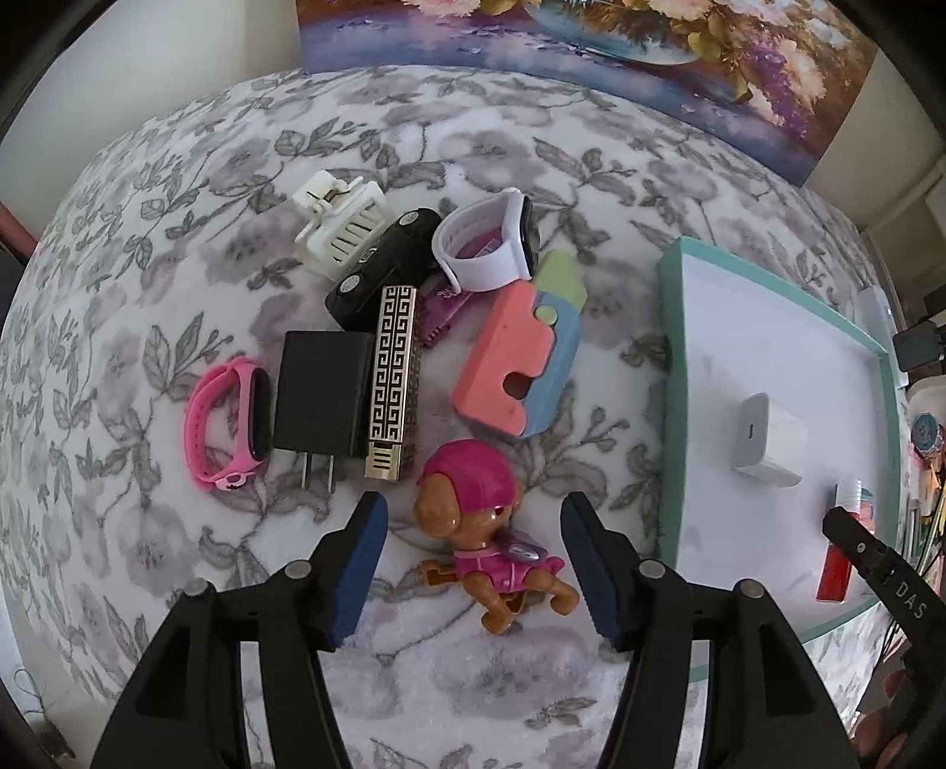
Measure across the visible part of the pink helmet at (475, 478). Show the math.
True size ≈ 3.5 cm
Endpoints: (435, 452), (512, 503)
Apparent size = √((512 − 435)² + (503 − 452)²) = 92 px
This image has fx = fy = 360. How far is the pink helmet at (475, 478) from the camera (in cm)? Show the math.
Distance from the camera = focal length × true size ÷ apparent size = 360 × 3.5 ÷ 92 = 13.7 cm
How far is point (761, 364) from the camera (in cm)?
17.8
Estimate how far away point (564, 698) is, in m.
0.136
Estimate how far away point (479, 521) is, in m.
0.129
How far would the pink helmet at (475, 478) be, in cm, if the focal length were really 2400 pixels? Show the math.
Distance from the camera = focal length × true size ÷ apparent size = 2400 × 3.5 ÷ 92 = 91.3 cm
